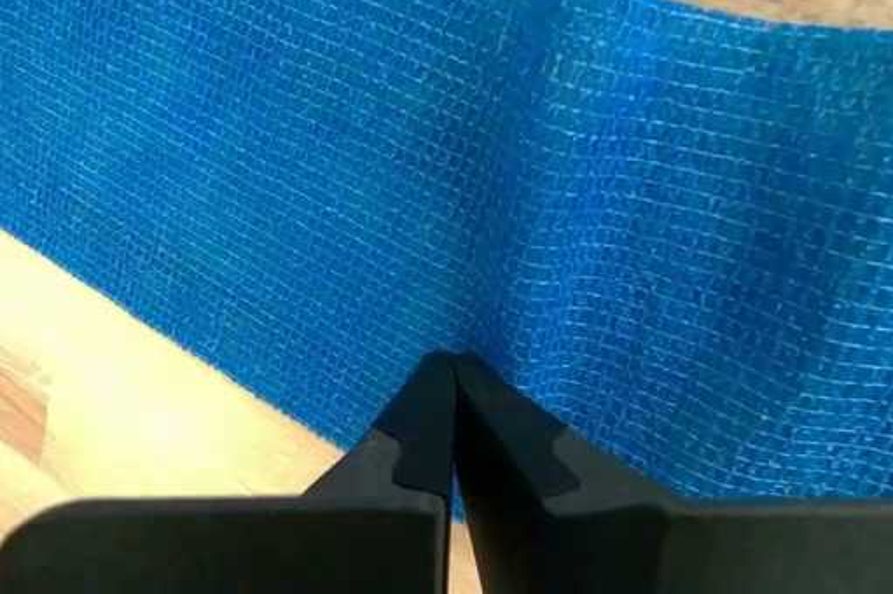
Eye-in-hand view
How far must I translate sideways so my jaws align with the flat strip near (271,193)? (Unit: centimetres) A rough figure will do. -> 4 cm left.
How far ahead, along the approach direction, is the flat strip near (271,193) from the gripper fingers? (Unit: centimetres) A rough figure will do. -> Approx. 2 cm.
